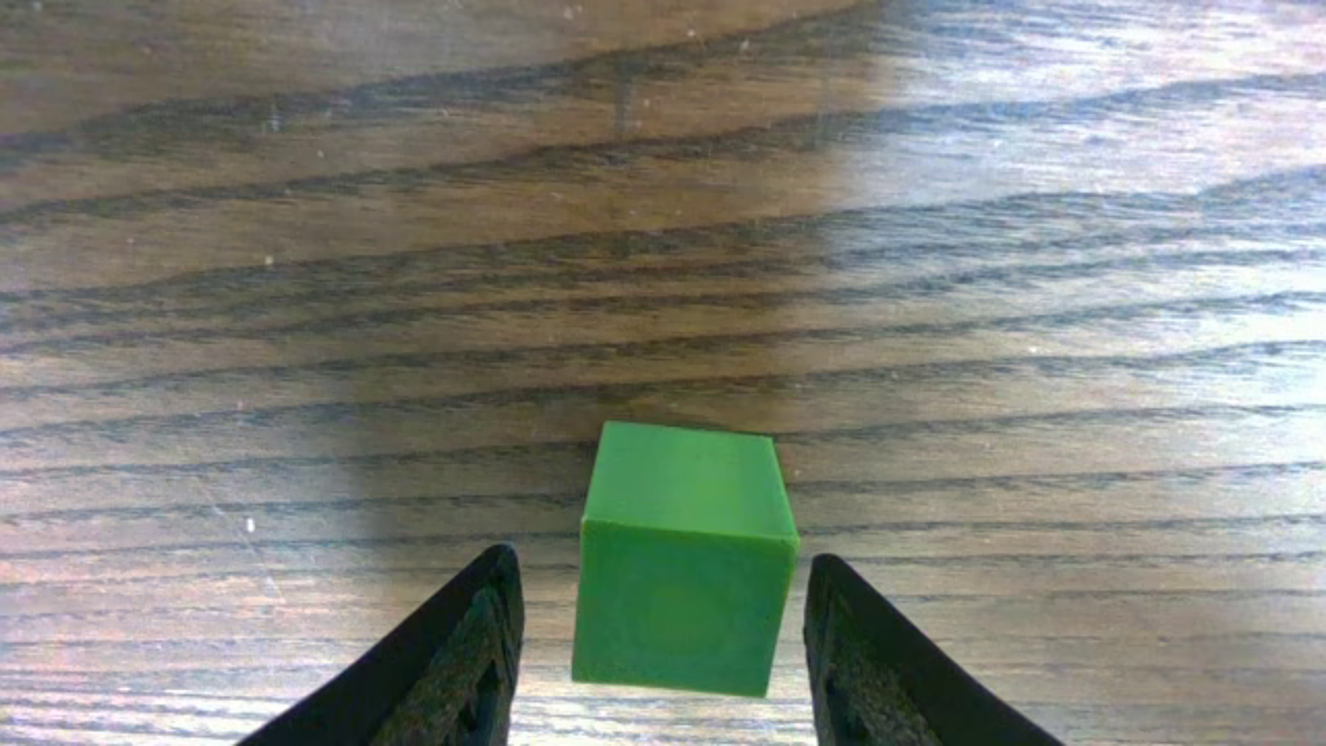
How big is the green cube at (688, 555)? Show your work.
True size ≈ 3.5 cm
Endpoints: (677, 687), (699, 431)
Size in pixels = √((699 - 677)² + (687 - 431)²) = 257 px
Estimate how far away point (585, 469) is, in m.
0.106
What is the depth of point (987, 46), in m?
0.082
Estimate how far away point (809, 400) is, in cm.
10.1
